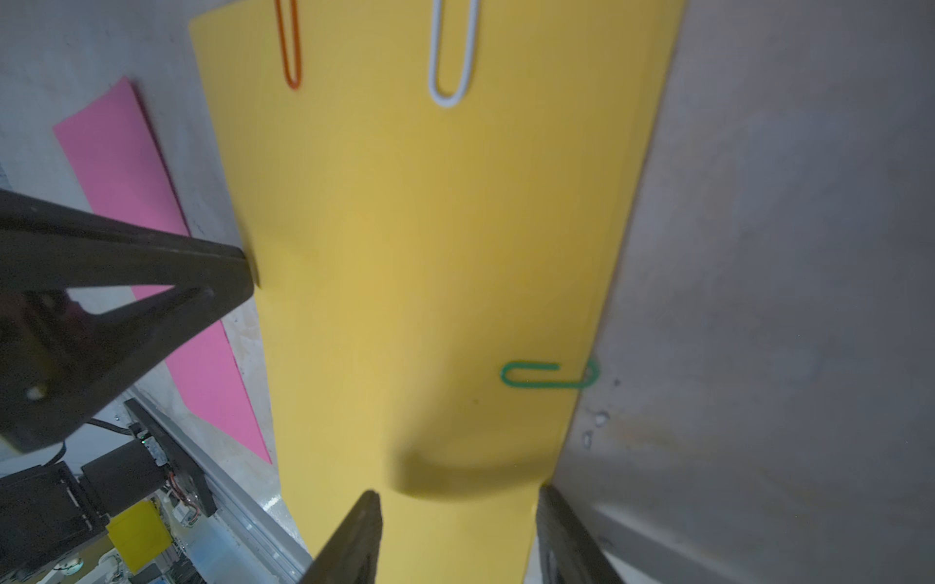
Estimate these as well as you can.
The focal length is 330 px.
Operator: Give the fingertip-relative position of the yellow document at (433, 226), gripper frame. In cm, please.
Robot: left by 0.7, then up by 7.0, then forward by 1.5
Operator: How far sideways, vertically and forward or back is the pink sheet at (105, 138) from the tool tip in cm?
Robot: left by 18.5, then up by 8.6, then forward by 12.4
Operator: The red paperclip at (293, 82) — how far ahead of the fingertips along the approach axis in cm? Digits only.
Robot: 3.8
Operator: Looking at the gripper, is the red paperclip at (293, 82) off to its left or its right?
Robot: left
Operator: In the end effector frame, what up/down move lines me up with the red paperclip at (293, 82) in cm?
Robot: up by 9.9
